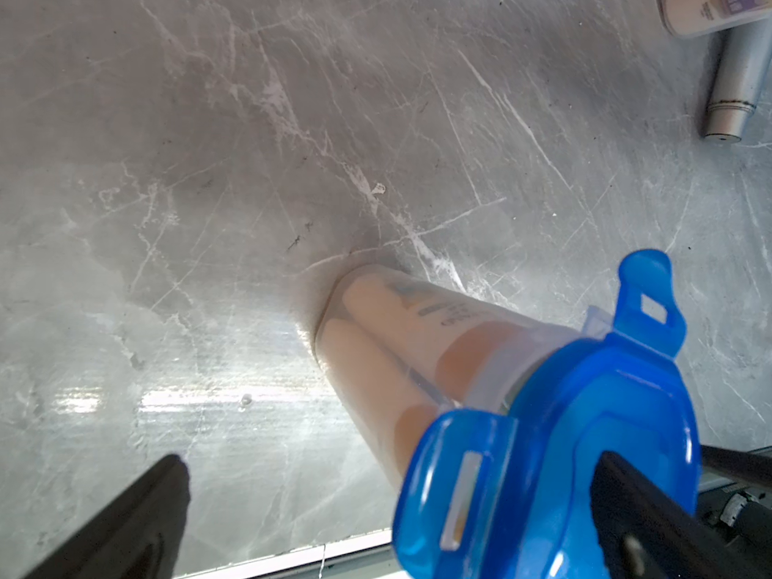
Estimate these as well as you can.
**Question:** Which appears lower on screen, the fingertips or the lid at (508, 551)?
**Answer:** the lid at (508, 551)

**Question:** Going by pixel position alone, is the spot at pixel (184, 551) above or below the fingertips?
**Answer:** below

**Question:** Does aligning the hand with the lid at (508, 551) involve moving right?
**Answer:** yep

